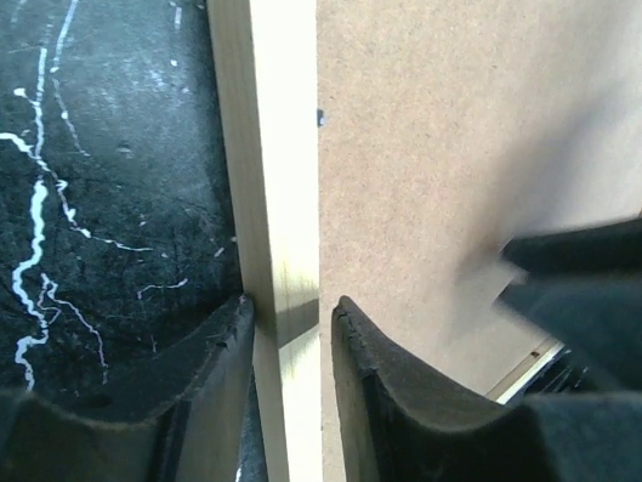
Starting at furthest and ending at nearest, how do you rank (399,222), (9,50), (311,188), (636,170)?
(636,170)
(399,222)
(311,188)
(9,50)

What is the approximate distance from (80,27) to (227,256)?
66mm

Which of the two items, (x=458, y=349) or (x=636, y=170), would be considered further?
(x=636, y=170)

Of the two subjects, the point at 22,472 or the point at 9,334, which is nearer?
the point at 22,472

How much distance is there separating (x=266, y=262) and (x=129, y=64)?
58 mm

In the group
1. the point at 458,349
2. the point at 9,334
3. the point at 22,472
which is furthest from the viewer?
the point at 458,349

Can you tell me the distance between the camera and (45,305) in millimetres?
107

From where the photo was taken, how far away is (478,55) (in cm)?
16.4

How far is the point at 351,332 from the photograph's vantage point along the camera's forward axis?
0.113 metres

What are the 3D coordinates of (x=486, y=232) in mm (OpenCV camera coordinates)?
(71, -4, 229)

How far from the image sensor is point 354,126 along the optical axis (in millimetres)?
140

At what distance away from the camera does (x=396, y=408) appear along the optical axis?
6.9 centimetres

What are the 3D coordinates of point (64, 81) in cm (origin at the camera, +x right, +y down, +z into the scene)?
(-4.5, -2.8, 9.0)

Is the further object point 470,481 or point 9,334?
point 9,334

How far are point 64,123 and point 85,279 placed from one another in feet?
0.114

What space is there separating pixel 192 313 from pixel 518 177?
0.155 metres

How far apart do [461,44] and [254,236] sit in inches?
3.35

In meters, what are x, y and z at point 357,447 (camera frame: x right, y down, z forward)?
(0.007, 0.040, 0.101)

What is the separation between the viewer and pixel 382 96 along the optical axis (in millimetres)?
143

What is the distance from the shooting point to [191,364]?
91mm

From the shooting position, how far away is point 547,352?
0.374 metres

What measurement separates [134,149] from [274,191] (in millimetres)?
33

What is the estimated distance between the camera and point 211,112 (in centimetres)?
11.4
